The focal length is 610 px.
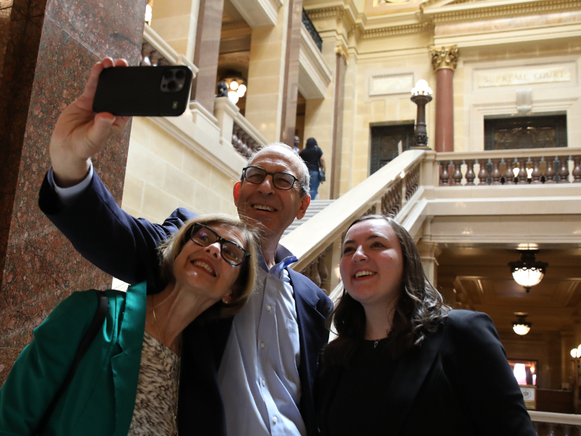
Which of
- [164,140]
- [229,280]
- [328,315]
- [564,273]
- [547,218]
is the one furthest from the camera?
[564,273]

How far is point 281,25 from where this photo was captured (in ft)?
44.7

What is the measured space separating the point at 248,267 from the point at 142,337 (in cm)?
40

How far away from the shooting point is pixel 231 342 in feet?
6.03

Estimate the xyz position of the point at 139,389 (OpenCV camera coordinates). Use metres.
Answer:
(-0.37, 0.42, 1.51)

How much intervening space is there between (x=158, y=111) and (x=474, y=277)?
13617 mm

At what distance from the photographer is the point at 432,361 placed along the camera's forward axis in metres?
1.79

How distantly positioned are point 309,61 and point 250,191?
45.4ft

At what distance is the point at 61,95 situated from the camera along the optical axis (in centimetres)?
201

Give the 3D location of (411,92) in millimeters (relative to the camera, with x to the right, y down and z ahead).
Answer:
(3284, -3417, 16776)

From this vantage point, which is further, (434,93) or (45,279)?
(434,93)

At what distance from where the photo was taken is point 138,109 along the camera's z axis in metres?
1.18

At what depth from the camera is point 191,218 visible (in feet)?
5.98

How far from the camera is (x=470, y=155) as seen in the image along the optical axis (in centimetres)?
1071

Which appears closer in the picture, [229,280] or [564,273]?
[229,280]

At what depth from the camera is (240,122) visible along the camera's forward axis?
1051 centimetres

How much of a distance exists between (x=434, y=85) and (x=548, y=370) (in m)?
12.4

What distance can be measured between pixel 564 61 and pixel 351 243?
51.6ft

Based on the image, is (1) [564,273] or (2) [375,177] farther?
(1) [564,273]

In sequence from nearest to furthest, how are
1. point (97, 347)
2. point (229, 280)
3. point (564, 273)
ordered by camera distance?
point (97, 347) → point (229, 280) → point (564, 273)

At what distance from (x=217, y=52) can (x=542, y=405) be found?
11.9 metres

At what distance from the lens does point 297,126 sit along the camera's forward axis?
63.0 feet

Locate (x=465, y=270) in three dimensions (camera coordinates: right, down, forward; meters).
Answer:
(3.81, 1.14, 13.42)
